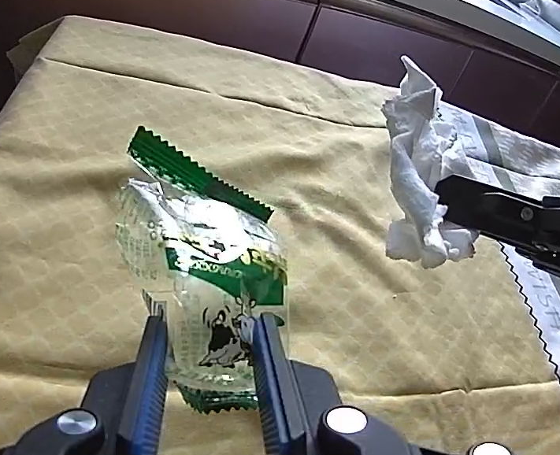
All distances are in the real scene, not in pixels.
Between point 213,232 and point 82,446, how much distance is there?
0.238 feet

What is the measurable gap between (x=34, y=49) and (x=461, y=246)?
1.247 ft

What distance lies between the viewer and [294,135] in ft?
1.135

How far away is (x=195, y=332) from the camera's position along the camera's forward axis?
117mm

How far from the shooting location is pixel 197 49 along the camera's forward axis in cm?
38.6

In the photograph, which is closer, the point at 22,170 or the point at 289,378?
the point at 289,378

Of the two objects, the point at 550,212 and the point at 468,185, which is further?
the point at 468,185

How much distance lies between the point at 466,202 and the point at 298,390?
0.122 meters

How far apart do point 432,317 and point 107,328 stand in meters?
0.177

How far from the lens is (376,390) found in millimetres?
218

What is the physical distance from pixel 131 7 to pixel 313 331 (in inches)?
17.52

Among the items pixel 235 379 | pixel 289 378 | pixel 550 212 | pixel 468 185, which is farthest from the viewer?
pixel 468 185

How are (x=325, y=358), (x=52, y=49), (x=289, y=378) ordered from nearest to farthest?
(x=289, y=378) → (x=325, y=358) → (x=52, y=49)

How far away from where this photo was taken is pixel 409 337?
9.82 inches

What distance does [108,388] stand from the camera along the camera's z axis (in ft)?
0.299

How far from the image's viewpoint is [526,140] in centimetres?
50.0

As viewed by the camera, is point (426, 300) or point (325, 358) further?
point (426, 300)

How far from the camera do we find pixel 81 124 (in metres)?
0.268

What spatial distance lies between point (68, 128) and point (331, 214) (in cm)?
16.5

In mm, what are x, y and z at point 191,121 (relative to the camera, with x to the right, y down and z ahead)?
(-57, -70, 310)

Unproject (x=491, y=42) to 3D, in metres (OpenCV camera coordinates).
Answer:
(0.392, -0.324, 0.771)

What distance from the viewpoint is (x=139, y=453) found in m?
0.074

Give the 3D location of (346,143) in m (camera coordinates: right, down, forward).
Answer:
(0.050, -0.061, 0.353)
